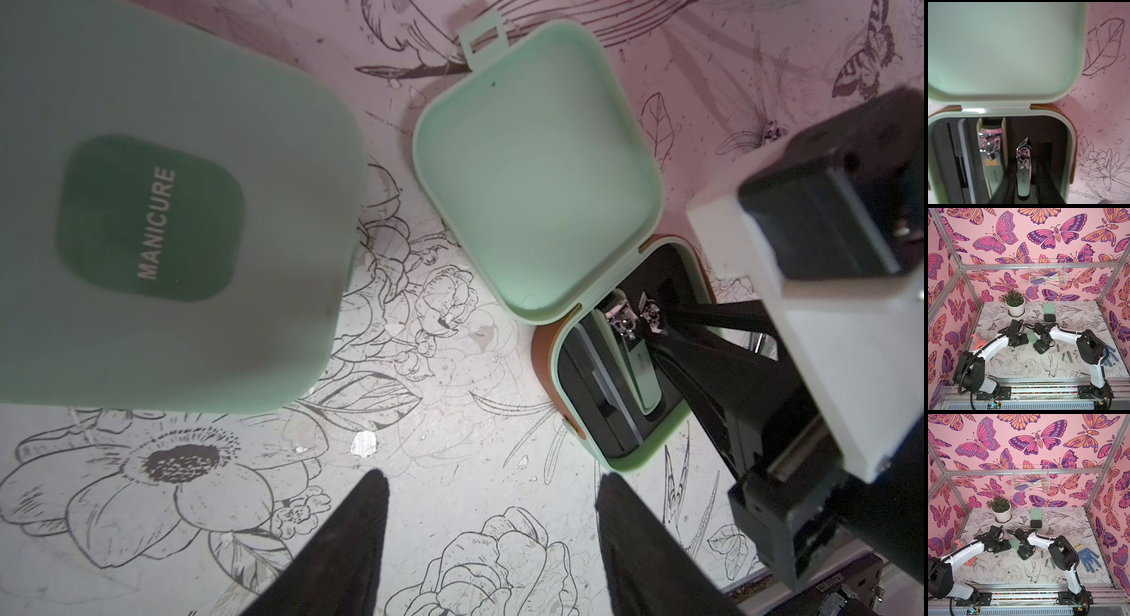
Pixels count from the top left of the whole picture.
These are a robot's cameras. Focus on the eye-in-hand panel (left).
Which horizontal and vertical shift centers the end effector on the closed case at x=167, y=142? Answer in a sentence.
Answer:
The gripper is lined up with the closed case at x=167, y=142 once it moves 9.2 cm to the left and 7.7 cm up.
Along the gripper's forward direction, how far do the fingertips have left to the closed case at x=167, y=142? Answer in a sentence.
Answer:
The forward distance from the fingertips along the gripper's pointing direction to the closed case at x=167, y=142 is 4.6 cm.
